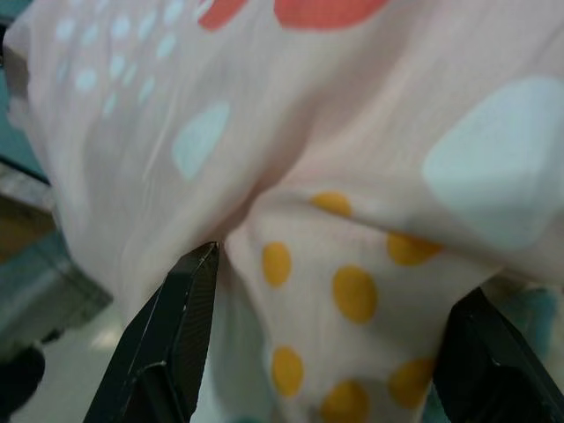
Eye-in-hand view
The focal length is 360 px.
farther object (the spot at pixel (269, 274) | the spot at pixel (113, 190)) - the spot at pixel (113, 190)
the pillow cloth at (352, 202) depth (from camera) - 7.5 cm
range to the spot at pixel (264, 318) - 9.0 cm
distance camera to the spot at pixel (166, 26) - 13.8 cm
the spot at pixel (423, 172) depth from viewpoint - 6.9 cm
depth reading for the spot at pixel (376, 42) - 7.9 cm
sensor-to-spot at pixel (517, 49) distance - 6.6 cm
